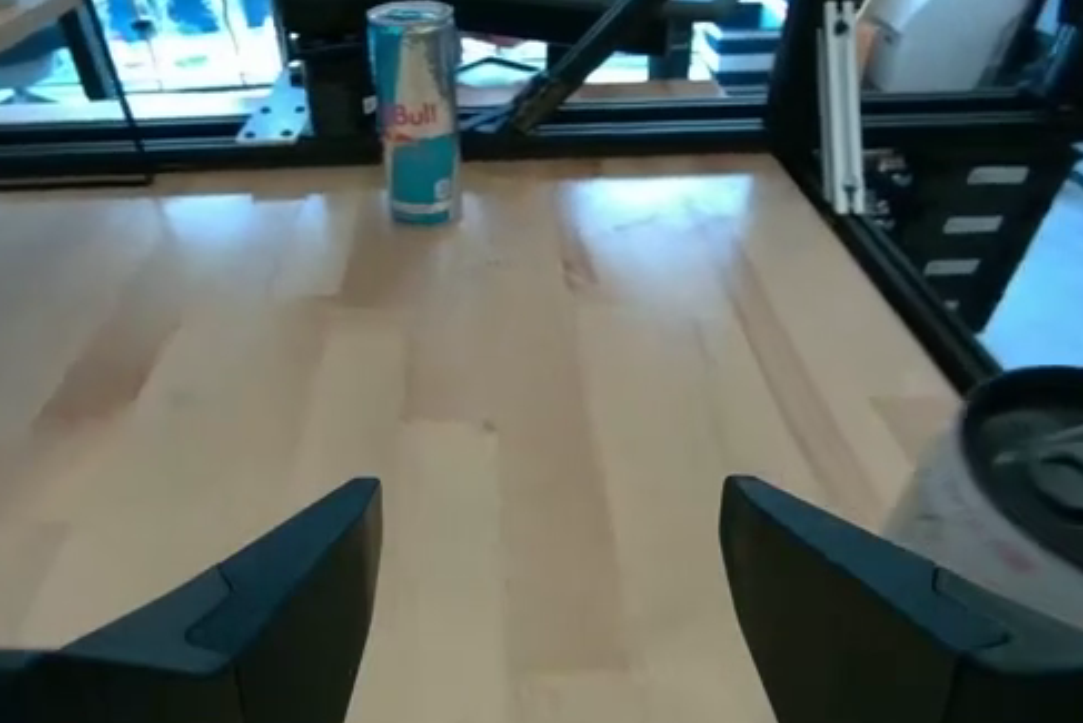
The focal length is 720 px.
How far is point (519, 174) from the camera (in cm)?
56.3
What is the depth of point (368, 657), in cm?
26.1
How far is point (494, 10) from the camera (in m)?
0.78
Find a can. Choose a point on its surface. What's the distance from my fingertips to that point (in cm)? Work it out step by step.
Where the fingertips would meet: pixel (542, 507), depth ≈ 11.0 cm
Can: pixel (412, 30), depth ≈ 41.7 cm
Ahead = object depth − fingertip depth = 41.7 − 11.0 = 30.7 cm
Right of the fingertips ≈ -4.7 cm
Down from the fingertips ≈ -22.3 cm
Straight-line distance = √(ahead² + right² + down²) = √(30.7² + (-4.7)² + (-22.3)²) = 38.2 cm
